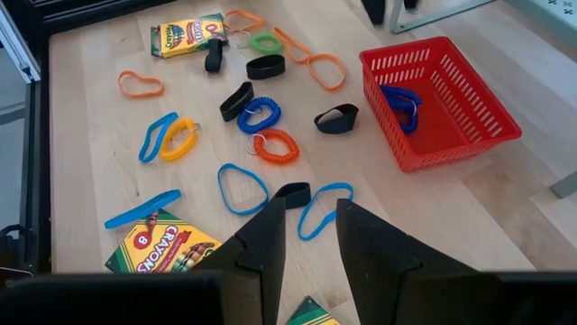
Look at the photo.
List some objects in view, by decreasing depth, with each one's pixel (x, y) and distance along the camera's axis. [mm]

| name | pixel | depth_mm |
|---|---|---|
| yellow crayon box | [188, 35] | 445 |
| orange rubber band | [288, 41] | 442 |
| black wristband | [213, 61] | 406 |
| black wristband | [265, 67] | 394 |
| blue rubber band | [167, 120] | 371 |
| blue rubber band | [244, 116] | 365 |
| orange rubber band | [179, 124] | 362 |
| black wristband | [234, 105] | 361 |
| blue coil keychain | [399, 99] | 356 |
| black wristband | [344, 124] | 344 |
| red plastic basket | [461, 118] | 342 |
| orange rubber band | [293, 153] | 335 |
| blue rubber band | [162, 199] | 310 |
| blue rubber band | [331, 216] | 299 |
| black wristband | [295, 195] | 296 |
| yellow crayon box | [160, 242] | 284 |

